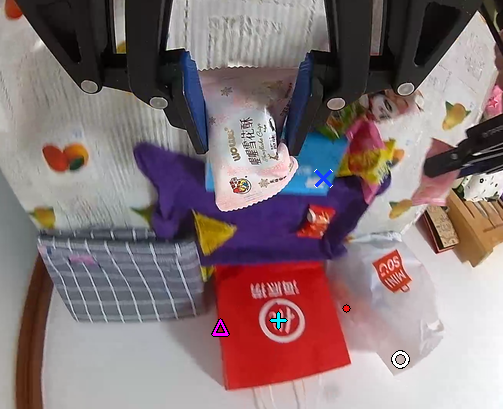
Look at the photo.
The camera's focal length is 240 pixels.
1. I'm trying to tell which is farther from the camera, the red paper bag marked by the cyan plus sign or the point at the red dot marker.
point at the red dot marker
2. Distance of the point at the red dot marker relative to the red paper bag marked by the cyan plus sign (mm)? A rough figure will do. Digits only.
178
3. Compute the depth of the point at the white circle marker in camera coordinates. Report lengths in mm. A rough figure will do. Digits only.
319
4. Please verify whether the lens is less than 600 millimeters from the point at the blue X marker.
yep
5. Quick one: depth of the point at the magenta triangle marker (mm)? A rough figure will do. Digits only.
374
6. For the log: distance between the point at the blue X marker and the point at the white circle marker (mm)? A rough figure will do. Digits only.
388
